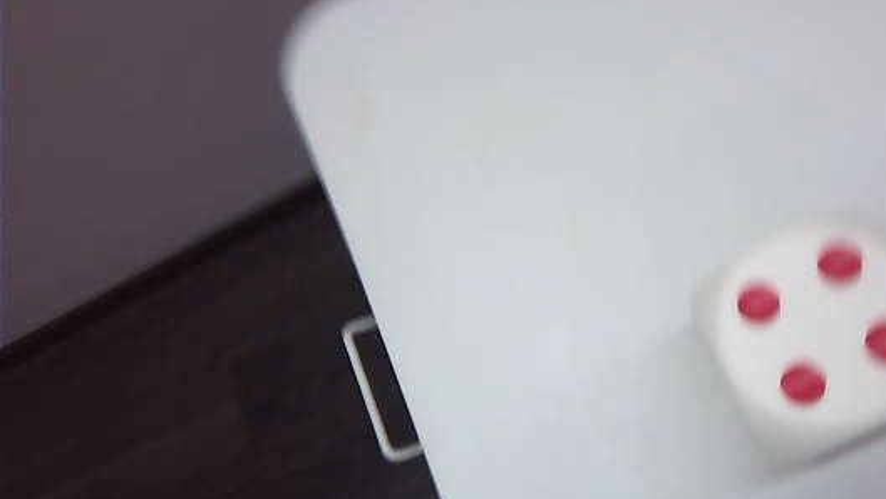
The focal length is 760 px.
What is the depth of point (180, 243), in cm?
125.9
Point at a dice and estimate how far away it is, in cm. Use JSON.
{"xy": [826, 337], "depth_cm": 27.0}
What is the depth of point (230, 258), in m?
1.343
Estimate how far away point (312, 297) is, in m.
1.276
